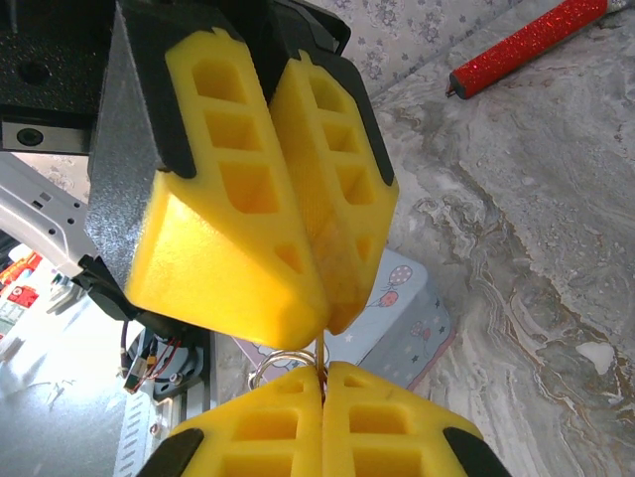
Given the spot at pixel (312, 167) and the spot at pixel (577, 430), return the one farther from the camera.
A) the spot at pixel (577, 430)
B) the spot at pixel (312, 167)
Answer:
A) the spot at pixel (577, 430)
Say how far the spot at pixel (462, 76) is from the spot at pixel (301, 415).
A) 52.0 cm
B) 91.7 cm
Answer:
A) 52.0 cm
Would the spot at pixel (542, 376) be farther from the viewpoint than the spot at pixel (301, 415)?
A) No
B) Yes
Answer:
B) Yes
The spot at pixel (229, 406) vs the spot at pixel (462, 76): is the first one farther from the camera?
A) No
B) Yes
Answer:
A) No
I want to know how far the spot at pixel (446, 436) is from the camera.
A) 1.5 cm
B) 6.0 cm
C) 3.0 cm
D) 12.0 cm
Answer:
B) 6.0 cm
Distance, the spot at pixel (312, 167) to the spot at pixel (577, 430)?
A) 16.1 cm
B) 24.1 cm
Answer:
B) 24.1 cm
